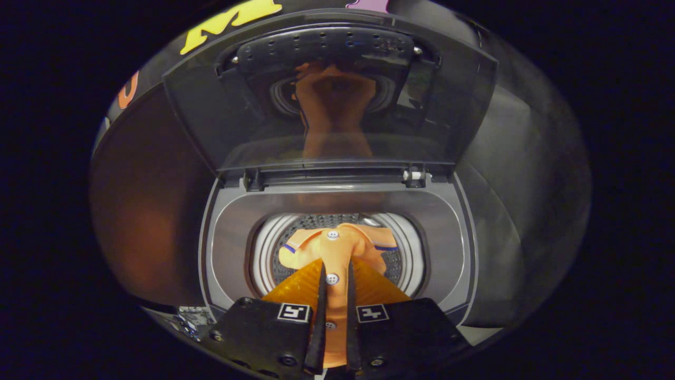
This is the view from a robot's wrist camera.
Tell me how far into the scene the point at column 323, row 172 sits, measured from the camera.
Roughly 25.1 cm.
The point at column 281, row 211: how much farther than the point at column 318, row 112?
Roughly 8.6 cm.
depth from camera for the point at column 432, row 190
Roughly 23.0 cm.
